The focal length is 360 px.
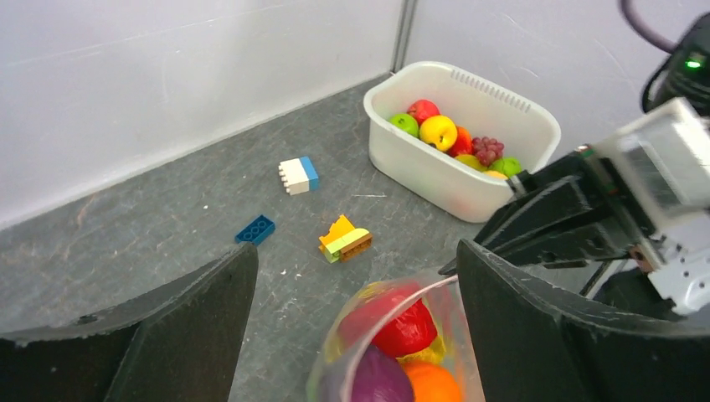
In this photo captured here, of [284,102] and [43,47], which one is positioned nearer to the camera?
[43,47]

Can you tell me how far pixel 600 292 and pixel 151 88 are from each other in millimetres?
823

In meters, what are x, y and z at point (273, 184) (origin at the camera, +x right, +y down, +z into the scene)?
(-0.173, -0.034, 0.717)

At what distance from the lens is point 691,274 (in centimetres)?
44.6

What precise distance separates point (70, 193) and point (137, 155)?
12.9 centimetres

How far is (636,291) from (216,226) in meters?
0.652

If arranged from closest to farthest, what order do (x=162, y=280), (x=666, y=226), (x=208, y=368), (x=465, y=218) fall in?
(x=208, y=368), (x=666, y=226), (x=162, y=280), (x=465, y=218)

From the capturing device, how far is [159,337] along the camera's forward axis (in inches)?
2.98

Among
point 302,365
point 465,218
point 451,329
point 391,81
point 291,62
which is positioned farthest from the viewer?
point 291,62

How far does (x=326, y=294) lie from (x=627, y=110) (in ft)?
2.155

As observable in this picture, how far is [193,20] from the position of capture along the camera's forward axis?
24.69 inches

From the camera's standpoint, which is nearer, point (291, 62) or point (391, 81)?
point (391, 81)

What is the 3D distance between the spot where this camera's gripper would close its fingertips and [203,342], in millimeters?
69

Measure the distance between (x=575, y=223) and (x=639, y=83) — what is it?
62.2cm

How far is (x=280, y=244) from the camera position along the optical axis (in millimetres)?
630

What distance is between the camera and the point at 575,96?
741mm

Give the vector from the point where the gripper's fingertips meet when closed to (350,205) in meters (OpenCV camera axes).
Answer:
(-0.018, -0.012, 0.554)

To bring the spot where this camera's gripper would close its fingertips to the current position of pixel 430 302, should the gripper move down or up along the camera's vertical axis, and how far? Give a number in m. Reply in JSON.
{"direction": "down", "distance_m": 0.076}

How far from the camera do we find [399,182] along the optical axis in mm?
753

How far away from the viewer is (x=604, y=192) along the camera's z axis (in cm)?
19.8

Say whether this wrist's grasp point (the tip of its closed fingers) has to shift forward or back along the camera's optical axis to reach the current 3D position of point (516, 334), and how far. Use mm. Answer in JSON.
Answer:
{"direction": "back", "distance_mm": 57}

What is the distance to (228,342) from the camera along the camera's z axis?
0.377ft

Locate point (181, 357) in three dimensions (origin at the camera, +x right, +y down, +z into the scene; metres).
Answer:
(-0.042, 0.037, 0.085)

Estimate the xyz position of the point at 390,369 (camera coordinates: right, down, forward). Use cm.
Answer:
(2.3, 12.9, 27.8)

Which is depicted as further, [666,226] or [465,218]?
[465,218]

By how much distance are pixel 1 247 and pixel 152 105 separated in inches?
12.89

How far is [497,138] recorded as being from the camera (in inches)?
31.64
